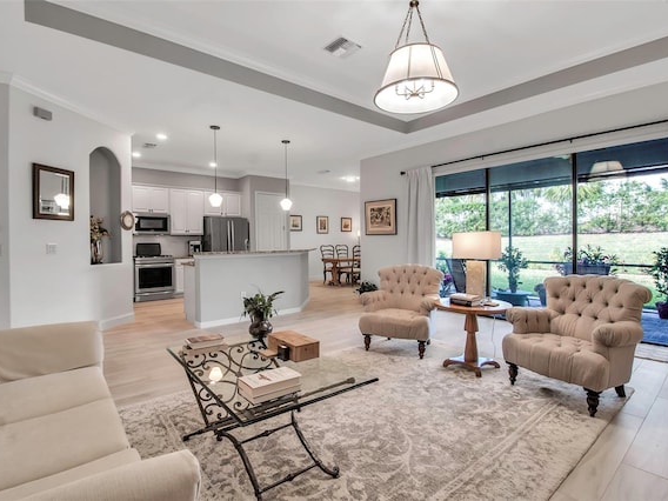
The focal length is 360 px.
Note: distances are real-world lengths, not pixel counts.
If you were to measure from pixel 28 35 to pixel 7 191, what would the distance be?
162 centimetres

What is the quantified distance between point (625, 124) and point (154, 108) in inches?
217

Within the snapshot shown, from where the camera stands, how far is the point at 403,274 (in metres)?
4.21

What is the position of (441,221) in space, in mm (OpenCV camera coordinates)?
(1801, -481, 5943)

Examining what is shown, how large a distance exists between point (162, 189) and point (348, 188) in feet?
18.3

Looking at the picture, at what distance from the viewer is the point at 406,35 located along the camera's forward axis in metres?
3.31

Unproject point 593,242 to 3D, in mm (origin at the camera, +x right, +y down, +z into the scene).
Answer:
(3155, -93, 4285)

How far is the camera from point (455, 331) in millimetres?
4709

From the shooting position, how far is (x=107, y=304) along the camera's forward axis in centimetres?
513

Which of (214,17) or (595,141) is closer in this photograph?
(214,17)

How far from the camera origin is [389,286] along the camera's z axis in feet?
14.1

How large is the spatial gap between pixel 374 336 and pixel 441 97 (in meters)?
2.92

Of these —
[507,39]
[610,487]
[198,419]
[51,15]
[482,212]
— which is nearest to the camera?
[610,487]

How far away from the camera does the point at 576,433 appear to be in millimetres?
2193

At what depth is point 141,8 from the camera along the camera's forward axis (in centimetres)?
298

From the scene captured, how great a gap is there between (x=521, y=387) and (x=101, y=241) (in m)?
5.76

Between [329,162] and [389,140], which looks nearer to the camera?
[389,140]

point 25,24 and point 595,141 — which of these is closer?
point 25,24

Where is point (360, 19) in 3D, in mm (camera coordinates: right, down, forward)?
(233, -2008, 3112)

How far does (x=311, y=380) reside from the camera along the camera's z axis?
200 cm

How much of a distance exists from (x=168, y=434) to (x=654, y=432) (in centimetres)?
303

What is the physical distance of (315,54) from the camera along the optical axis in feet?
12.1

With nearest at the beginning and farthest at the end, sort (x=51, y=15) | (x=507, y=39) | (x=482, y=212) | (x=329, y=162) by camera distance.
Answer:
1. (x=51, y=15)
2. (x=507, y=39)
3. (x=482, y=212)
4. (x=329, y=162)
